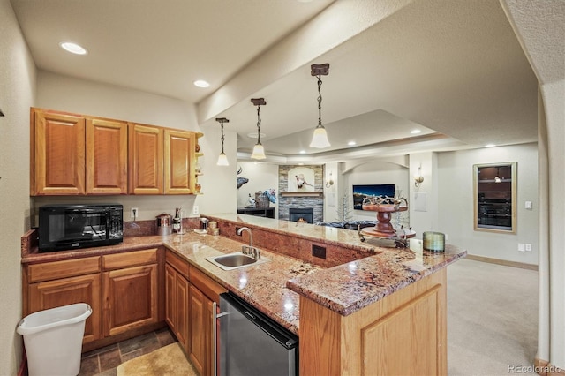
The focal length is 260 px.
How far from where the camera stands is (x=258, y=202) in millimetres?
7934

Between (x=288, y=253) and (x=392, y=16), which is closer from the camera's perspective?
(x=392, y=16)

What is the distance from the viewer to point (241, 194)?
26.0ft

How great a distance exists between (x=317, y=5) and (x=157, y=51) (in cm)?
138

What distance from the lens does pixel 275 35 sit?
1.91m

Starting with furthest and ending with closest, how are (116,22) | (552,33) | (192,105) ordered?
(192,105), (116,22), (552,33)

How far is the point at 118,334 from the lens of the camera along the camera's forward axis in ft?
8.00

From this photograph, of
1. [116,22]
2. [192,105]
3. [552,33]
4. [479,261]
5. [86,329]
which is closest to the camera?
[552,33]

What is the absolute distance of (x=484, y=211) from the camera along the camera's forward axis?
546 cm

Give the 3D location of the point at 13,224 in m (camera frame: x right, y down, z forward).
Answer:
(-1.82, 0.25, 1.74)

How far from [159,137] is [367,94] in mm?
2283

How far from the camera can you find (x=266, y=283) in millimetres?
1504

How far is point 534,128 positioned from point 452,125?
1.23m

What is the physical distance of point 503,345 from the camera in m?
2.47

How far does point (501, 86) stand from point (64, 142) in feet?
13.3

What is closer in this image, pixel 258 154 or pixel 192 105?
pixel 258 154

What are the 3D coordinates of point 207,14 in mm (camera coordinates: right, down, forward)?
(-494, -1149, 1704)

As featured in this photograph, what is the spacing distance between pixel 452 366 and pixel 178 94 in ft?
12.8

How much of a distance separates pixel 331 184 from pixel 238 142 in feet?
12.1

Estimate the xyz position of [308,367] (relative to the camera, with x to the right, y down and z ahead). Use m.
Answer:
(0.09, 0.63, 0.90)

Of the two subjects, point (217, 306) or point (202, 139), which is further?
point (202, 139)

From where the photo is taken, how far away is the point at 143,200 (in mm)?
3053

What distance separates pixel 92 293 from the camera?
7.47ft
